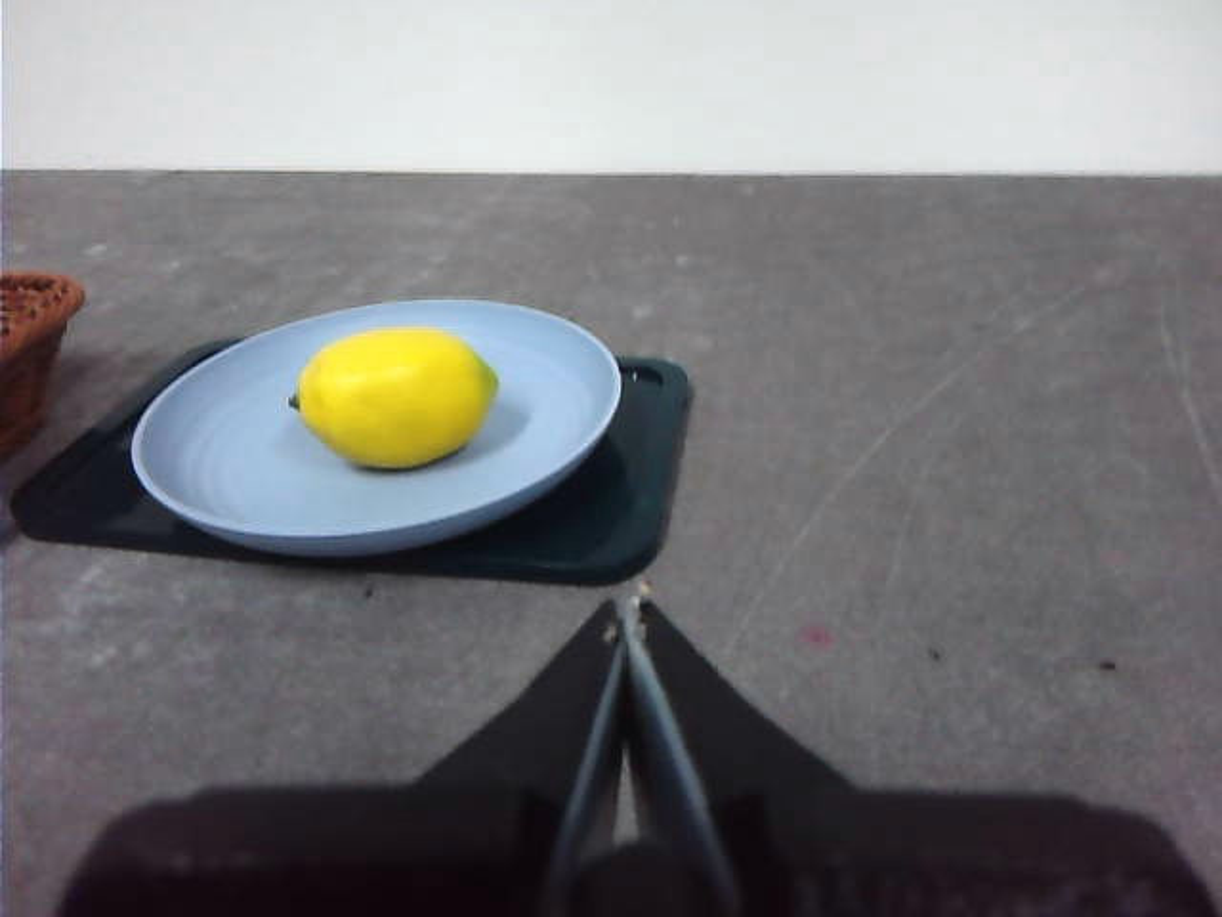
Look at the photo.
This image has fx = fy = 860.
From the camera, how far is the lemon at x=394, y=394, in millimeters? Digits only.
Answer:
331
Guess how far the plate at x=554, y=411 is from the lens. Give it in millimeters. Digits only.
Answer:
389
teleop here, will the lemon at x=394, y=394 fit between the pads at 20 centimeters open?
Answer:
Yep.
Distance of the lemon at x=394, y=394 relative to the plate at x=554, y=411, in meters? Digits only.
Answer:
0.081
